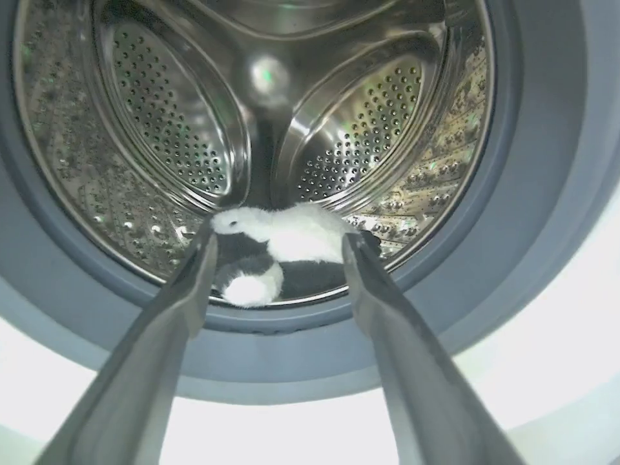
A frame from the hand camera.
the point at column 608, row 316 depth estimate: 198 mm
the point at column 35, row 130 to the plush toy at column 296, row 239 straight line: 240 mm
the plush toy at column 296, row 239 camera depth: 341 mm
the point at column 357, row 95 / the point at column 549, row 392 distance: 424 mm
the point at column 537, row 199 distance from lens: 157 mm
